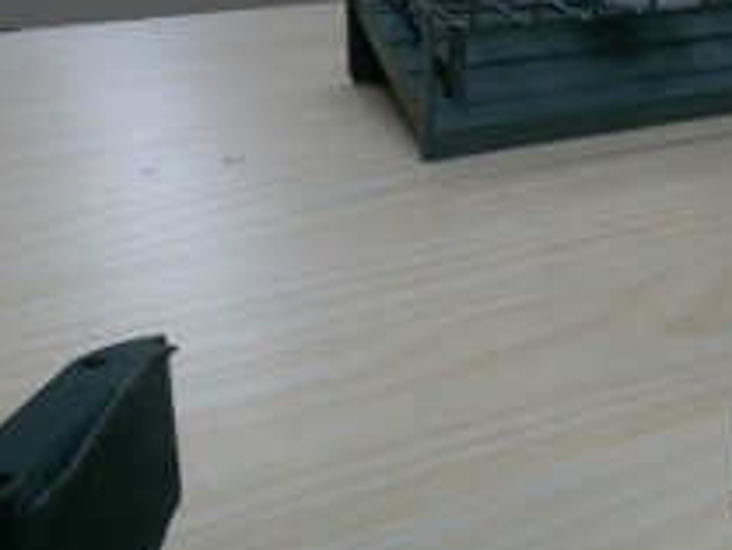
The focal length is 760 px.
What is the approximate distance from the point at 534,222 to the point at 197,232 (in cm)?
11.8

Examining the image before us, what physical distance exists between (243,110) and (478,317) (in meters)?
0.175

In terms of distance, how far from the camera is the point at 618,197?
0.951 feet

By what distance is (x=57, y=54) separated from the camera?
414 mm

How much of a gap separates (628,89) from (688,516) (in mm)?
223

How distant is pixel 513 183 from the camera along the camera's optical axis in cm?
29.7

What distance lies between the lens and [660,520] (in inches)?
6.44

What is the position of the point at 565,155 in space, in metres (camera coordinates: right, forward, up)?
(0.083, 0.317, 0.049)

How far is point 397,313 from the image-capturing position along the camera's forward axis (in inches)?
8.95

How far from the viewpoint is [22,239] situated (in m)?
0.261

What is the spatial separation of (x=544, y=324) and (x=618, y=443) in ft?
0.162

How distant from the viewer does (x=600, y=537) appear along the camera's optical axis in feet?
0.523

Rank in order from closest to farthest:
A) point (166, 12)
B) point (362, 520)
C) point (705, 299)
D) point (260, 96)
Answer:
1. point (362, 520)
2. point (705, 299)
3. point (260, 96)
4. point (166, 12)

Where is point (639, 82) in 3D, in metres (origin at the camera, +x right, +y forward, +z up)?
(0.123, 0.341, 0.086)

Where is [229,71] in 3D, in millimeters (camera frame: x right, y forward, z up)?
(-68, 392, 102)

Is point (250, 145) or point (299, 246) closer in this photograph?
point (299, 246)

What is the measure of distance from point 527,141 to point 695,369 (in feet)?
0.468

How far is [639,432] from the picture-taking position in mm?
187

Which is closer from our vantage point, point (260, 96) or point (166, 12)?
point (260, 96)

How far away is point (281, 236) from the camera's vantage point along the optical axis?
0.859 feet

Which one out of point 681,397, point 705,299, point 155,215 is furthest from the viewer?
point 155,215

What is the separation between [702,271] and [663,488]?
102mm

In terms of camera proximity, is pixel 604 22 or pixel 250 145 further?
pixel 604 22
